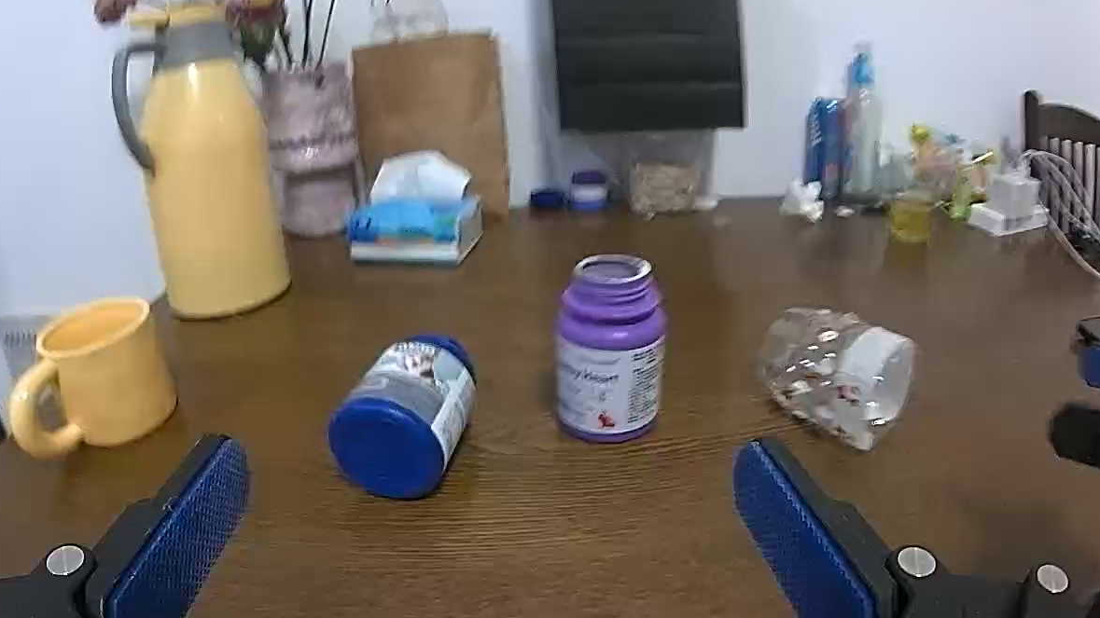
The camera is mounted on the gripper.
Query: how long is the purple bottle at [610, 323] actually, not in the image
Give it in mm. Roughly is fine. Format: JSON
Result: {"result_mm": 109}
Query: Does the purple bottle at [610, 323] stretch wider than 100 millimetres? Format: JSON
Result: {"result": false}
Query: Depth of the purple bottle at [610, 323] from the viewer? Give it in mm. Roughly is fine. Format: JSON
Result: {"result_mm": 303}
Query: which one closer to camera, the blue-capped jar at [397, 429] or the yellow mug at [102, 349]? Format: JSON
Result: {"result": "blue-capped jar"}
